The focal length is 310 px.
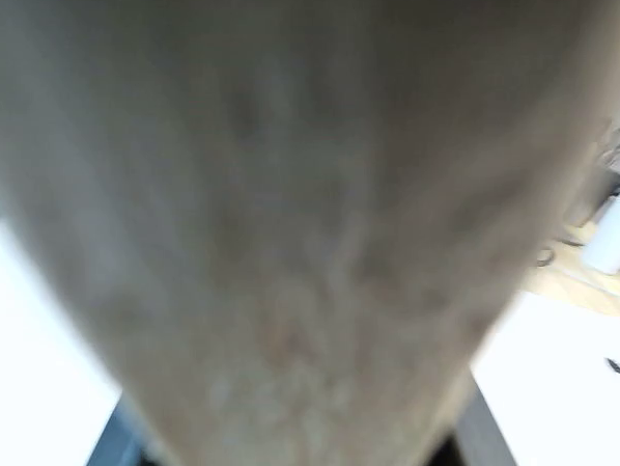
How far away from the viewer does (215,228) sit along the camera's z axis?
4.1 cm

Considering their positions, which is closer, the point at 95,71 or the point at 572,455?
the point at 95,71

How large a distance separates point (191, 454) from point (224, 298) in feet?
0.103

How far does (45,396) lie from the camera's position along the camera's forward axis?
205 millimetres

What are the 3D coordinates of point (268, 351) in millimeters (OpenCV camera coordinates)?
(-6, 18, 47)

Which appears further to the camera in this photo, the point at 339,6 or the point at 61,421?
the point at 61,421

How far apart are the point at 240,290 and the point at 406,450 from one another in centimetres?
4.2

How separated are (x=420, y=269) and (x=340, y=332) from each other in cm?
1.5

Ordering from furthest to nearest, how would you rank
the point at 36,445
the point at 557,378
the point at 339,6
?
the point at 557,378, the point at 36,445, the point at 339,6

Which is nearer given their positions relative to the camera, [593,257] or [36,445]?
[36,445]

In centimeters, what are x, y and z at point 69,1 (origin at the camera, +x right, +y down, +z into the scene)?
(-2.7, -2.6, 3.4)

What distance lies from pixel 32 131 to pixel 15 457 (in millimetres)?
242

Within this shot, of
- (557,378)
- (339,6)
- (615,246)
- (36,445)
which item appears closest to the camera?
(339,6)

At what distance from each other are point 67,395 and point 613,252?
35.07 inches

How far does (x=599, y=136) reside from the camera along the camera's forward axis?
1.63 inches

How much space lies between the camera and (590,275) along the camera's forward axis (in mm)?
628

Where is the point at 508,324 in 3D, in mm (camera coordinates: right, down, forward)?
(256, 118, 410)

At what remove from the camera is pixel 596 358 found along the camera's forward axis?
1.289ft

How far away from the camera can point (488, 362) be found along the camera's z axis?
1.120 feet

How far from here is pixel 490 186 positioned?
0.041 meters

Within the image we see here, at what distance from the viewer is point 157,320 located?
45 millimetres

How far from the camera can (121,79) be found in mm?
36

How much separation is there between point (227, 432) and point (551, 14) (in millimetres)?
73
